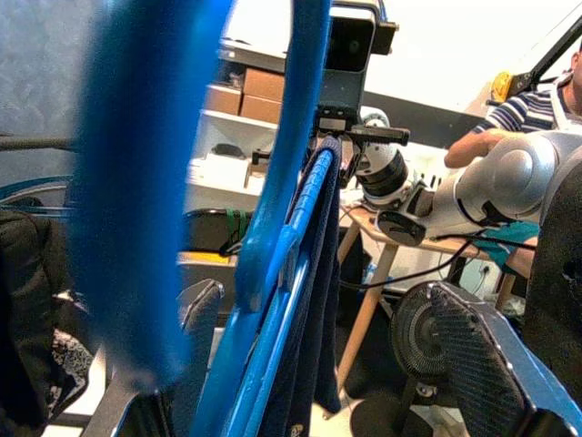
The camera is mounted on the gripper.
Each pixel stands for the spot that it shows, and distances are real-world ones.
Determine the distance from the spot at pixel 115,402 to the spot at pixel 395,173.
About 371mm
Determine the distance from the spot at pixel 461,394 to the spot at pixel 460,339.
About 13mm
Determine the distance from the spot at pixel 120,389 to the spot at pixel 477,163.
About 370mm
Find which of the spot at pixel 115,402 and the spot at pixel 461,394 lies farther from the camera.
The spot at pixel 461,394
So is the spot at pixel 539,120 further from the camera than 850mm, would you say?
Yes
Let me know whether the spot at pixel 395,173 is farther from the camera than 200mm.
Yes
